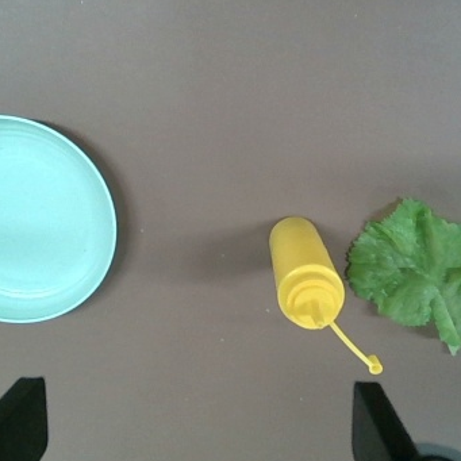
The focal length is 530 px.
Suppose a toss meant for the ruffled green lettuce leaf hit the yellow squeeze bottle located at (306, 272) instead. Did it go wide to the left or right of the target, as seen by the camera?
left
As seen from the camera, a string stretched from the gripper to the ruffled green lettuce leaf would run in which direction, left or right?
right
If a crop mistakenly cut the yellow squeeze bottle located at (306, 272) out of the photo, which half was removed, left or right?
right
